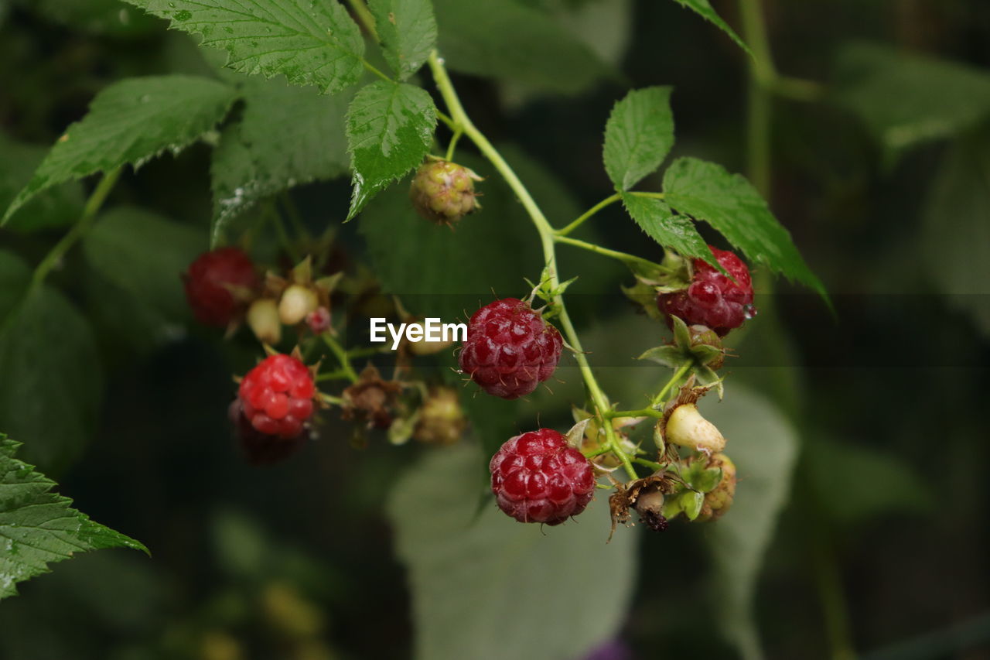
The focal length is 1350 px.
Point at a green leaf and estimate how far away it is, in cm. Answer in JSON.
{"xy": [749, 507], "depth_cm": 33.3}
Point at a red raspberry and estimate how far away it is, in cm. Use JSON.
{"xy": [510, 349], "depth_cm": 19.7}
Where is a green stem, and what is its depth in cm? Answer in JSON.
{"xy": [545, 243], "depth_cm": 21.5}
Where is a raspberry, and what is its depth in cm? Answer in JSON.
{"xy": [541, 477], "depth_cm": 19.4}
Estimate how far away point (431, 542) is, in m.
0.33
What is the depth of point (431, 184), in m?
0.21
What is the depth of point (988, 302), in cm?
36.9
